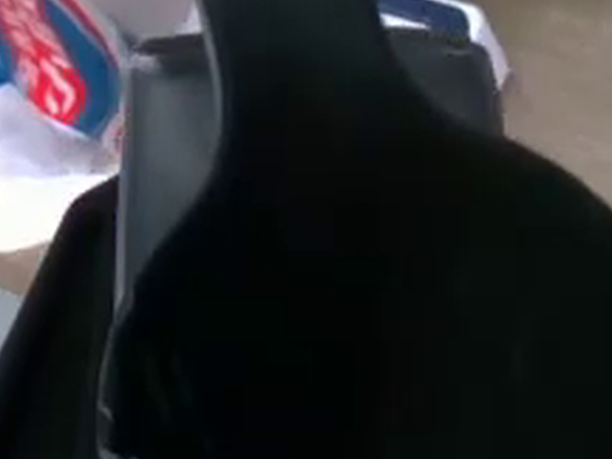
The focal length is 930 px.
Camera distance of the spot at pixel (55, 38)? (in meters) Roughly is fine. Approx. 0.48m
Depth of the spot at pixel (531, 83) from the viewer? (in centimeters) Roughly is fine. Approx. 48cm
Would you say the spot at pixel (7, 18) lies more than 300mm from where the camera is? Yep
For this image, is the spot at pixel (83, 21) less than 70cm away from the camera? Yep
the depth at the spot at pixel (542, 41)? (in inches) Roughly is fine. Approx. 19in
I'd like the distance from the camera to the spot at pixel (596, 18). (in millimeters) Approx. 473mm
